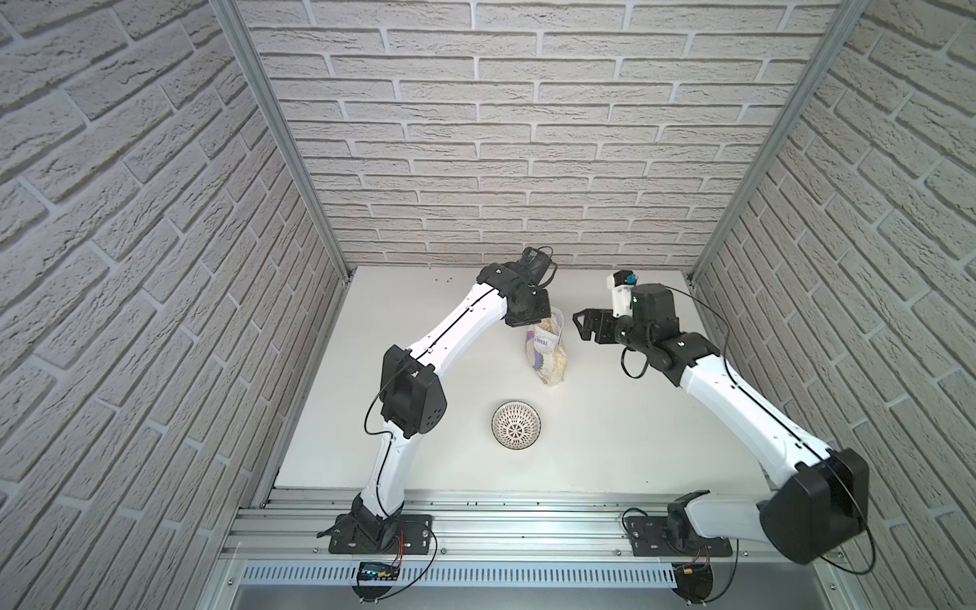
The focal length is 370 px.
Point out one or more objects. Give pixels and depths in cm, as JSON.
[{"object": "right round black controller", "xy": [694, 580], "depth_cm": 70.2}, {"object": "white slotted cable duct", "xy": [341, 574], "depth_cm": 71.0}]
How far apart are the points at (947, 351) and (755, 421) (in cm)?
37.0
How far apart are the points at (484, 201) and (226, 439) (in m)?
0.817
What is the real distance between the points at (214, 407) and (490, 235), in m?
0.794
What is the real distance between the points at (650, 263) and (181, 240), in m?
1.207
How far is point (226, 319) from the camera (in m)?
0.728
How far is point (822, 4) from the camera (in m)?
0.714
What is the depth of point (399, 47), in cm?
76.3
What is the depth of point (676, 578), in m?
0.712
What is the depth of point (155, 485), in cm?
58.5
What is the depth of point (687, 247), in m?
1.177
